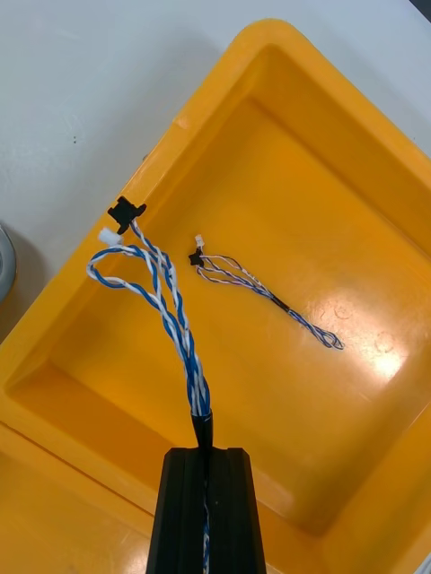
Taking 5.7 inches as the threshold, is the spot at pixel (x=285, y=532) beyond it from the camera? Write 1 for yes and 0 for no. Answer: 1
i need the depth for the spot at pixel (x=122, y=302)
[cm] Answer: 28.4 centimetres.
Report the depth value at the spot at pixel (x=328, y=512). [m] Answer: 0.327 metres.
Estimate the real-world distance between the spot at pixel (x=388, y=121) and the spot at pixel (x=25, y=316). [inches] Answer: 10.2 inches.
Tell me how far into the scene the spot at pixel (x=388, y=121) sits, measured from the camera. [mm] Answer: 226 millimetres.
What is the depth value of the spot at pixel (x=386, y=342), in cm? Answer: 31.3 centimetres.
